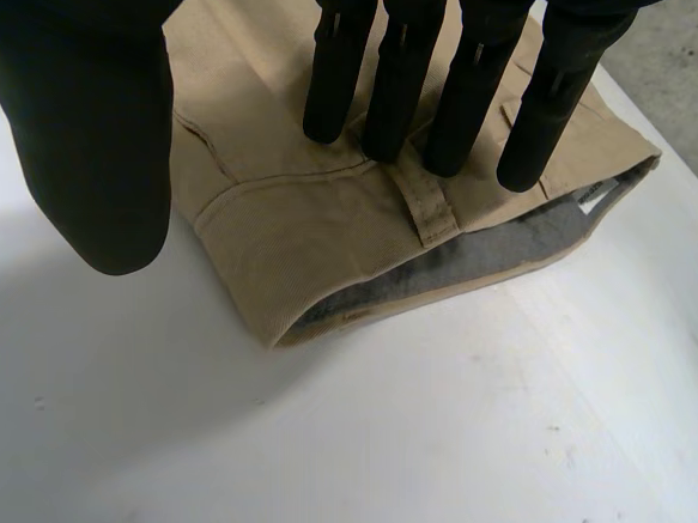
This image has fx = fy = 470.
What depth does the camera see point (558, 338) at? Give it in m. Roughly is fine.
Maybe 0.23 metres.
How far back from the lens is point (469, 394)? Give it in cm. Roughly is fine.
18 centimetres.
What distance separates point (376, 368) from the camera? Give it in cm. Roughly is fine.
About 16 centimetres from the camera.
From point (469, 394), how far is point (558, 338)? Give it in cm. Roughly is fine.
Around 8 centimetres.
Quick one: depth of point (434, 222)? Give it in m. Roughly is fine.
Its depth is about 0.18 metres.
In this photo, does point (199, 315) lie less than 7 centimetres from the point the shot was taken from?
Nope.
